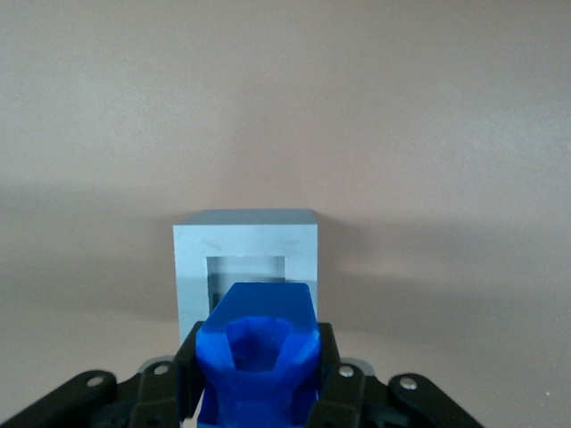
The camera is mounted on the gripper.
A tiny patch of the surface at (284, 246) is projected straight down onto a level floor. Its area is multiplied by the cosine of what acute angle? Around 1°.
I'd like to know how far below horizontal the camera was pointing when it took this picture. Around 82°.
